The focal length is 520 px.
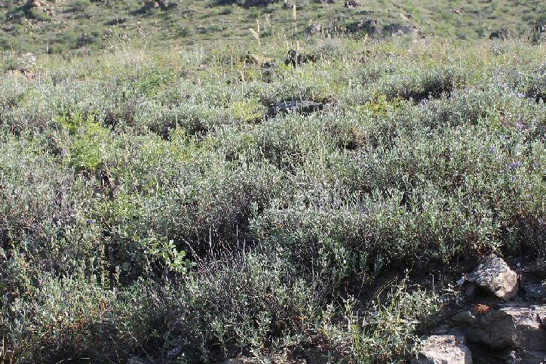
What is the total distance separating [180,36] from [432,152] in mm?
20787

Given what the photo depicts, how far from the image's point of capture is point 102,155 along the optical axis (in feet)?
15.4

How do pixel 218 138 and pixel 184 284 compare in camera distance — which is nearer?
pixel 184 284

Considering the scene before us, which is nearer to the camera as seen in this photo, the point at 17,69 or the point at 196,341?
the point at 196,341

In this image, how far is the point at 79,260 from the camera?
352cm

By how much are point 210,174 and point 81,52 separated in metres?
18.2

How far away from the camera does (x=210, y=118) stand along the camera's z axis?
580 cm

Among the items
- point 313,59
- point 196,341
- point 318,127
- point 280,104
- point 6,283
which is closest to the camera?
point 196,341

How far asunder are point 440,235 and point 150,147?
112 inches

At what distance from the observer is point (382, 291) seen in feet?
9.45

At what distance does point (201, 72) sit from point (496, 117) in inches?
219

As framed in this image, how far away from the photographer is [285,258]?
2.97 metres

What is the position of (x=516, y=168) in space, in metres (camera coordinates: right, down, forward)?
(1.52, -0.09, 3.26)

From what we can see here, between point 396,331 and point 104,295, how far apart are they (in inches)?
64.5

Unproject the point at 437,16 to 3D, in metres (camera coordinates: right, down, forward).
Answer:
(8.71, -8.71, 27.17)

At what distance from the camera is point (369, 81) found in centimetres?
713

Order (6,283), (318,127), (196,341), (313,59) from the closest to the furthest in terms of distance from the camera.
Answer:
(196,341)
(6,283)
(318,127)
(313,59)

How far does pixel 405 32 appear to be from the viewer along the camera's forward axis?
17.6 meters

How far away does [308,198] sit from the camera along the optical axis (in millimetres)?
3639

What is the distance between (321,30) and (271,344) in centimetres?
1265

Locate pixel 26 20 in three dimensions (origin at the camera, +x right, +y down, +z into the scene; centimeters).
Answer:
(-1424, -930, 2981)

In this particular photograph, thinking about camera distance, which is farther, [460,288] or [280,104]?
[280,104]

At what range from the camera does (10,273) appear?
3460 millimetres
